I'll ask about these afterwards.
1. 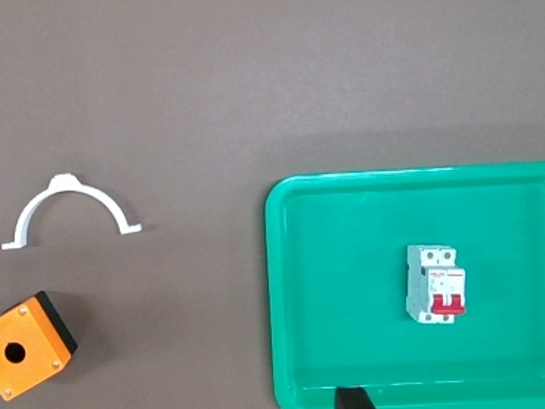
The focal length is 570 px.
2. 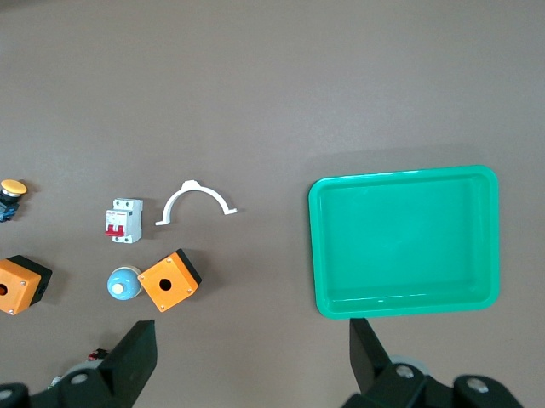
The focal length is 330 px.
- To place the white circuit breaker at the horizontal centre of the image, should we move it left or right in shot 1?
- Left.
